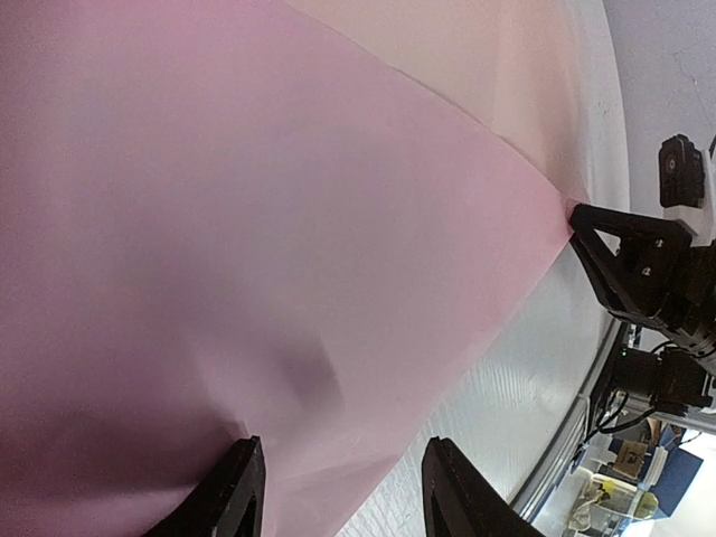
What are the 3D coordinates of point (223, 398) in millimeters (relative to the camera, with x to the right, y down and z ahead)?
(-34, 37, 95)

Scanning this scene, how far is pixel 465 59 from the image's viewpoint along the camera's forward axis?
14.7 centimetres

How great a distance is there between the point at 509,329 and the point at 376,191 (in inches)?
5.16

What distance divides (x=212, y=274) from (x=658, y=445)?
39.53 inches

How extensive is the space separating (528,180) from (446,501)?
0.584 feet

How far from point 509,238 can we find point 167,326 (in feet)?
0.546

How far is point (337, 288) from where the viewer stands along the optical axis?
0.116 meters

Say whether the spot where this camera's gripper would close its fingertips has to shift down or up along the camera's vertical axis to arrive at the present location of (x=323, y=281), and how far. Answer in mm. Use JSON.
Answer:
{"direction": "up", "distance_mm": 46}

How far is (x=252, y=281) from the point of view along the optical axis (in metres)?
0.097

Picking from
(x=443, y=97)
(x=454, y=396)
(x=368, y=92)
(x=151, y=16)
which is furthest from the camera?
(x=454, y=396)

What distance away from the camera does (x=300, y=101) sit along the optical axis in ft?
0.325

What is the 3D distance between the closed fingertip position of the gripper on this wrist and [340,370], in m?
0.033

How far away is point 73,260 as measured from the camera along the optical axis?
6.7 centimetres

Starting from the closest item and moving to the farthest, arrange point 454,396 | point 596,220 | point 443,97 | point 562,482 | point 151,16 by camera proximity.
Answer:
point 151,16
point 443,97
point 454,396
point 596,220
point 562,482

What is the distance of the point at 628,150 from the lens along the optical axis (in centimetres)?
42.9

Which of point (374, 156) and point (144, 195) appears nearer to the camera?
point (144, 195)

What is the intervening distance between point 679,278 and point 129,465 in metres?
0.287

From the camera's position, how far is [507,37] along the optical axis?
171 mm

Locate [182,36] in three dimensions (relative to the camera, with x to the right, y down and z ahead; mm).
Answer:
(-40, -54, 75)

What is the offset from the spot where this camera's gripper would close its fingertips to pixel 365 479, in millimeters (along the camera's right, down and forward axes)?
(7, 38, 46)

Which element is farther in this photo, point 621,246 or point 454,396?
point 621,246

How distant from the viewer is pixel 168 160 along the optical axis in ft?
0.259

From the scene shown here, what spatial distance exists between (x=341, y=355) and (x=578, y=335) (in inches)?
11.96

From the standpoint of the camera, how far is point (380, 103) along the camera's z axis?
0.118 m

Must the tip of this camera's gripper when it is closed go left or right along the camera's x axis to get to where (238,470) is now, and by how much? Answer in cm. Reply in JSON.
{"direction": "left", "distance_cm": 2.5}

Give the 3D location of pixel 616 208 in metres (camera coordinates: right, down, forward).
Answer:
(0.325, -0.064, 0.380)

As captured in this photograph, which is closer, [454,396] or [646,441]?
[454,396]
